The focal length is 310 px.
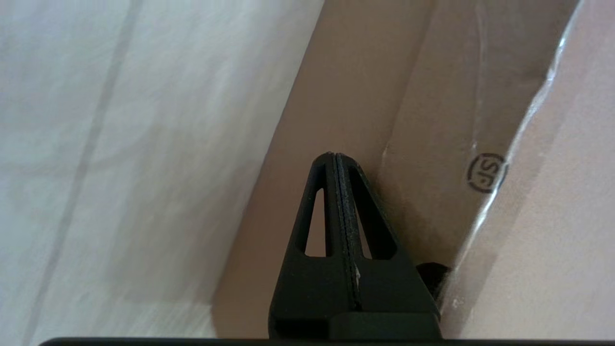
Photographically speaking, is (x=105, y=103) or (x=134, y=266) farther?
(x=134, y=266)

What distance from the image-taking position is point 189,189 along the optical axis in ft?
0.593

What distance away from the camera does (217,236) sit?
21.0 cm

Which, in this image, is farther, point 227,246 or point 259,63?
point 227,246

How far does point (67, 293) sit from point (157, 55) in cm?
15.0

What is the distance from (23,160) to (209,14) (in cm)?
10.4

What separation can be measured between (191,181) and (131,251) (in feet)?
0.188

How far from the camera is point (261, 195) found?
0.204 metres

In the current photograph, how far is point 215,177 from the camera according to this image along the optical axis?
0.604 feet

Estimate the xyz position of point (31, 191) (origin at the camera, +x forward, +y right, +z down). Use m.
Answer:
(0.145, -0.128, 0.006)

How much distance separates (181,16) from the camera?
0.439 feet

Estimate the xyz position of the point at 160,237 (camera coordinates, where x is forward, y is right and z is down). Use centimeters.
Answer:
(19.0, -8.9, 3.7)

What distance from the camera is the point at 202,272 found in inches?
8.66

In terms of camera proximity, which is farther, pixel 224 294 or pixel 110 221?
pixel 224 294

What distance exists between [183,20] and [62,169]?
90mm

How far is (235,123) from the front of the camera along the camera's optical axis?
0.563 ft

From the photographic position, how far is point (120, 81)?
0.137 meters

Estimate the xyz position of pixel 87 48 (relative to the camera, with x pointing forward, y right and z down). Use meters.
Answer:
(0.126, -0.089, -0.052)

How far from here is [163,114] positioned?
15.3cm

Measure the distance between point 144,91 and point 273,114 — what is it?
6.7 cm

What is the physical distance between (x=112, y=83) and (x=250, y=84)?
0.062m
